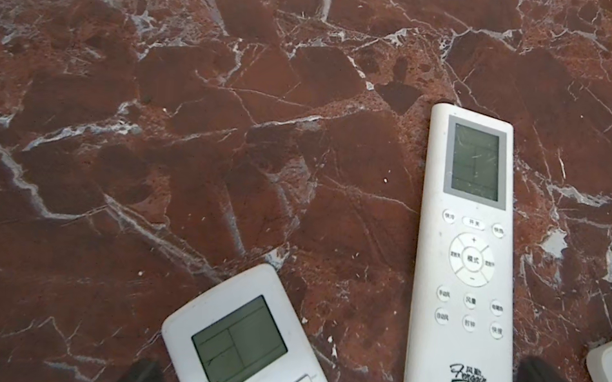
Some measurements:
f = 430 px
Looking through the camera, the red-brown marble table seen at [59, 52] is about 253 mm away.
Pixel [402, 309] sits 238 mm from the camera.
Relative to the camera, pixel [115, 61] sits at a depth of 257 mm.
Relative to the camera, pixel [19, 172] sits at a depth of 231 mm.
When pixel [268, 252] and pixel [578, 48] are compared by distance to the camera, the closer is pixel [268, 252].
